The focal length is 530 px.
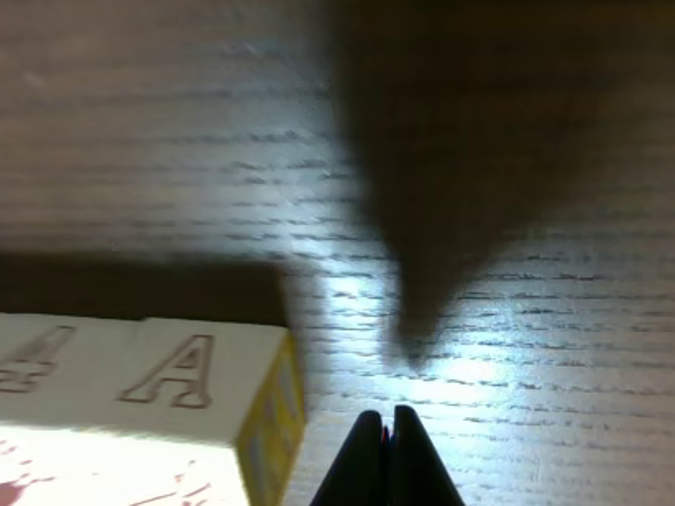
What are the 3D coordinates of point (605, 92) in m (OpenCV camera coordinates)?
(0.037, -0.022, 0.070)

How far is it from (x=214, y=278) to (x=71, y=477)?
0.043 m

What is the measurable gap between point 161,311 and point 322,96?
56 mm

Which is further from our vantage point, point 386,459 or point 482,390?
point 482,390

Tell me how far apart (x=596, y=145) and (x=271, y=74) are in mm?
49

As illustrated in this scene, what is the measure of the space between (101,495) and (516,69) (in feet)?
0.329

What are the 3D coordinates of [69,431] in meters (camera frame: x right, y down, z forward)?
(-0.044, 0.030, 0.091)

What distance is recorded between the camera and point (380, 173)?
8.4cm

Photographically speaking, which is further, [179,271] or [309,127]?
[179,271]

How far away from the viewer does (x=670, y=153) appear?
72 millimetres

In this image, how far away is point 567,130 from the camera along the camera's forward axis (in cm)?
7.4

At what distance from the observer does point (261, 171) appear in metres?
0.088

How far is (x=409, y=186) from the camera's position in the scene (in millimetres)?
84

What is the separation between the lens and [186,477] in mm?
91

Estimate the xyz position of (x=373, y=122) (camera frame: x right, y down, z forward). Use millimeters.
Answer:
(6, -20, 80)

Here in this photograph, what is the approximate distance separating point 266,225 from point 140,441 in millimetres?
41

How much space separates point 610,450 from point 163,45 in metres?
0.109

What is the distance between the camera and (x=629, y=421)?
0.320 feet

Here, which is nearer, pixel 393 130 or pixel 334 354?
pixel 393 130

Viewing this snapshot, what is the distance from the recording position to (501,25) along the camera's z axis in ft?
0.227

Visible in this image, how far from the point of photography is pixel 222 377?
0.315ft
